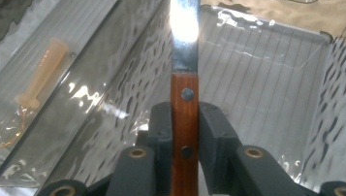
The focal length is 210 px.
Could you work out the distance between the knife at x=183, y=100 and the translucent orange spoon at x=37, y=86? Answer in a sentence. They're about 20.0 centimeters apart.
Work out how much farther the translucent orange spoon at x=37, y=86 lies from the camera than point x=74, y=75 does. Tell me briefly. Roughly 7.0 centimeters farther from the camera.
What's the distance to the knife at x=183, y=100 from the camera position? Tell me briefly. 8.4 centimeters.
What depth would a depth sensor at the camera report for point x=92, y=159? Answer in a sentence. It's about 14.8 centimeters away.
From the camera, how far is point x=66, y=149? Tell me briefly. 11.8 centimeters from the camera.
